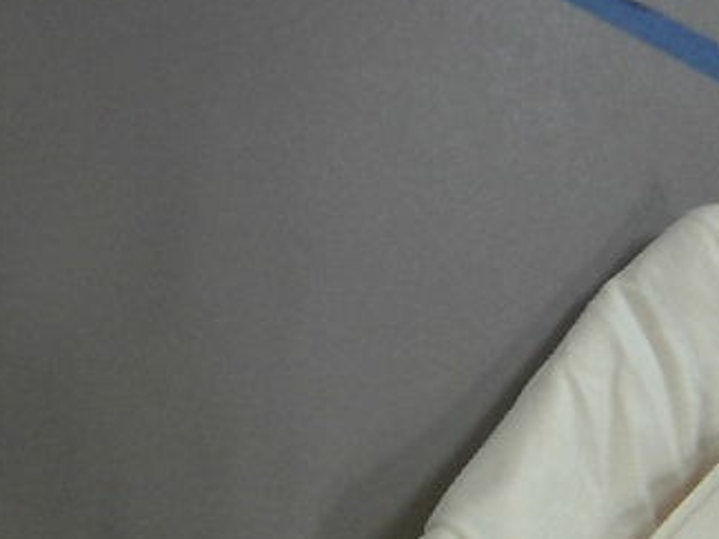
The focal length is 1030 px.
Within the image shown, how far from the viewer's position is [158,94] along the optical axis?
0.22 m

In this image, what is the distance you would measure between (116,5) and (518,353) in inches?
4.64

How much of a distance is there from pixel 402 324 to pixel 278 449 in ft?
0.13

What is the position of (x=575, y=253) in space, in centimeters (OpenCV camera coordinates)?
(5.2, -0.3, 25.2)

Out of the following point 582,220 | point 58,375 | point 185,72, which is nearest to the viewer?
point 58,375

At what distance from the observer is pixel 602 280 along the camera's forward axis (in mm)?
254

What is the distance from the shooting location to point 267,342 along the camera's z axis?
0.724ft

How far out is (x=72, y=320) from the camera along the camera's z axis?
20.7cm

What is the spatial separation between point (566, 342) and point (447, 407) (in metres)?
0.03

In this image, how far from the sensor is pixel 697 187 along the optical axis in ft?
0.88

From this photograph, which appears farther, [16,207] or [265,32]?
[265,32]

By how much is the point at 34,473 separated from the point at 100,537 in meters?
0.02

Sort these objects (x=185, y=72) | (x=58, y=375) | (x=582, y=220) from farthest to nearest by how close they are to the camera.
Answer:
1. (x=582, y=220)
2. (x=185, y=72)
3. (x=58, y=375)

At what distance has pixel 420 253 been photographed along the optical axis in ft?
0.78

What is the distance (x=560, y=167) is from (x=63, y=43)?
11.9 cm

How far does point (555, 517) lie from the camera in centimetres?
21.6

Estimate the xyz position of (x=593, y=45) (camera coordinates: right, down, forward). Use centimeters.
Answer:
(5.8, -5.5, 26.4)

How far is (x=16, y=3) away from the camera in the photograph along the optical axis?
216mm

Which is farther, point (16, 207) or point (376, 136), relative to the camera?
point (376, 136)

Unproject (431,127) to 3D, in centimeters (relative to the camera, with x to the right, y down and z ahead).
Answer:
(1.7, -3.3, 24.4)

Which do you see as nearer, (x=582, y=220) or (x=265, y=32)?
(x=265, y=32)

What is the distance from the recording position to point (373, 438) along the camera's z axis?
22.5 centimetres
